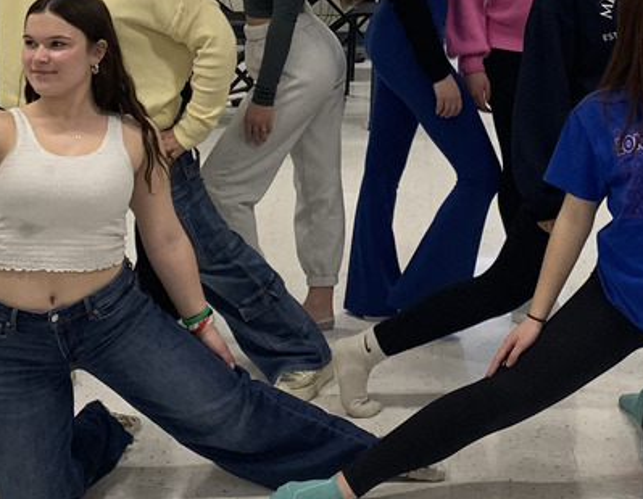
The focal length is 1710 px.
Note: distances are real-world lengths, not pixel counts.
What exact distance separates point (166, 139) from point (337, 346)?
0.72m

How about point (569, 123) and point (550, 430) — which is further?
point (550, 430)

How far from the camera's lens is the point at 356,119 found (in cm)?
887

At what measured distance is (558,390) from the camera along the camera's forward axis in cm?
354

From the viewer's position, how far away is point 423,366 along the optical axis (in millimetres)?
4687

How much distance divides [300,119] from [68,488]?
131 cm

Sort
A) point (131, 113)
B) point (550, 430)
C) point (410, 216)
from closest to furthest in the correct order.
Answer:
point (131, 113) < point (550, 430) < point (410, 216)

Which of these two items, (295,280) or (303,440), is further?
(295,280)

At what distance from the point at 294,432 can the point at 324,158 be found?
121 centimetres

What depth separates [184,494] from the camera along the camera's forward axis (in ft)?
12.5

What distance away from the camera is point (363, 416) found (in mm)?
4239

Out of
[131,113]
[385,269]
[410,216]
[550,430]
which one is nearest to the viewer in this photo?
[131,113]

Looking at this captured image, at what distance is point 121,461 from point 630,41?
1538 millimetres

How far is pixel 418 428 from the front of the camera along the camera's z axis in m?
3.55

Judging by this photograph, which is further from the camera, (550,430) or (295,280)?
(295,280)

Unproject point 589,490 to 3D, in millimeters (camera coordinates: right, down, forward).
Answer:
(585, 525, 3776)

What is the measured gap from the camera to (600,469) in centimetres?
390

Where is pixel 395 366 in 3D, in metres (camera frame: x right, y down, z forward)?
(0.20, 0.32, 4.70)

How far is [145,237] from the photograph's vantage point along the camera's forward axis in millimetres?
3530

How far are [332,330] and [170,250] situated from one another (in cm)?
154

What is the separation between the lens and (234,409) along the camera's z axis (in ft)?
11.8

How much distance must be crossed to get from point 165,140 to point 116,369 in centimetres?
60

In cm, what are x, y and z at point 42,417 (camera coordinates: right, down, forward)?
(-56, 34, 353)
